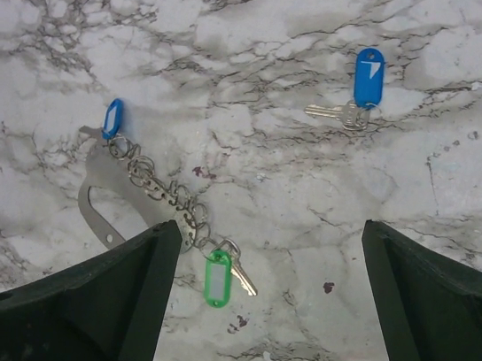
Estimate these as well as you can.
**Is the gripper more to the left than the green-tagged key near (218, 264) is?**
No

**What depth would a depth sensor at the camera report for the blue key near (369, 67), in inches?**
10.7 inches

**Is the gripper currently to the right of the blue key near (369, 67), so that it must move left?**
No

